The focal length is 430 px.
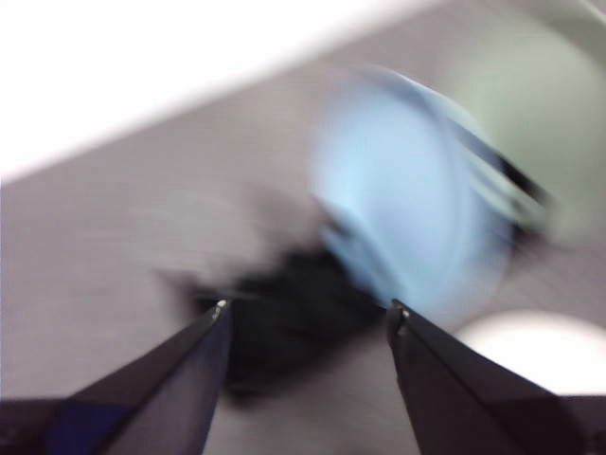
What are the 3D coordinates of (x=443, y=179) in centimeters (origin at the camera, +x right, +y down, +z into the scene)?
(12.2, -4.5, 39.6)

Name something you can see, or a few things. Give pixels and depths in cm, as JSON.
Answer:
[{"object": "rack", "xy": [294, 323], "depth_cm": 43.6}]

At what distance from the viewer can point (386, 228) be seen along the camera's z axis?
463 mm

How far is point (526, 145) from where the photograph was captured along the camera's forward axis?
458mm

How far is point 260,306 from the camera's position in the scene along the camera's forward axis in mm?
452

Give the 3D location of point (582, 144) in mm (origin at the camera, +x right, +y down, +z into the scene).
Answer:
(264, -81, 419)

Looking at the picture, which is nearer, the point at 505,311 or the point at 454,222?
the point at 454,222

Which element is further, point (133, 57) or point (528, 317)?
point (133, 57)

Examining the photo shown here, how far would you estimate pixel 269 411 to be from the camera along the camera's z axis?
1.334 feet

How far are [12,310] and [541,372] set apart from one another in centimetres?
59.5

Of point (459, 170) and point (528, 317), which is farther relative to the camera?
point (528, 317)

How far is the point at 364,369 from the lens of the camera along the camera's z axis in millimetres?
418

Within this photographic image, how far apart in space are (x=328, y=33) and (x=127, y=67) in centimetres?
33.6

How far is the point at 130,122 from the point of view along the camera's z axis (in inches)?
27.95

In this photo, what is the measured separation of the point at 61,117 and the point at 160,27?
8.15 inches

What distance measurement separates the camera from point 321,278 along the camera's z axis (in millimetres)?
468

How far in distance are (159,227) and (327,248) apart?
0.803 ft

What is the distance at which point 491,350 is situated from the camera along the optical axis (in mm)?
408
